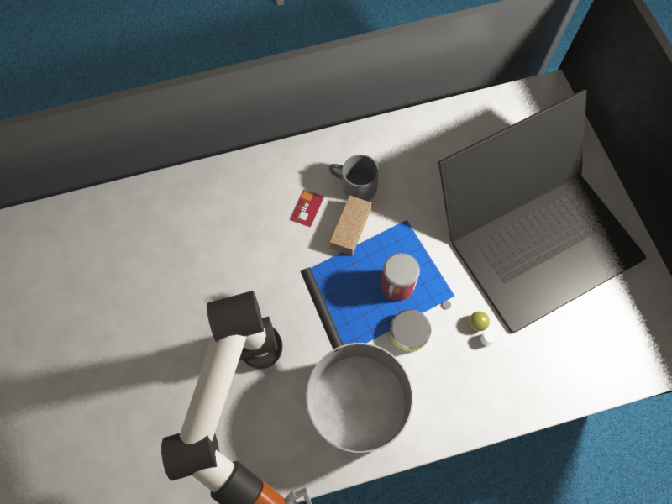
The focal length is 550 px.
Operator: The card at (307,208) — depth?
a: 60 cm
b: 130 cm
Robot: b: 130 cm
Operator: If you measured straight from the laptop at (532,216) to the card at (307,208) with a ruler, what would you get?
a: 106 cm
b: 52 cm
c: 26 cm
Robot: b: 52 cm
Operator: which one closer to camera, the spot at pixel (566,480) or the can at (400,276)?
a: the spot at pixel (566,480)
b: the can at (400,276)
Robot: b: the can at (400,276)
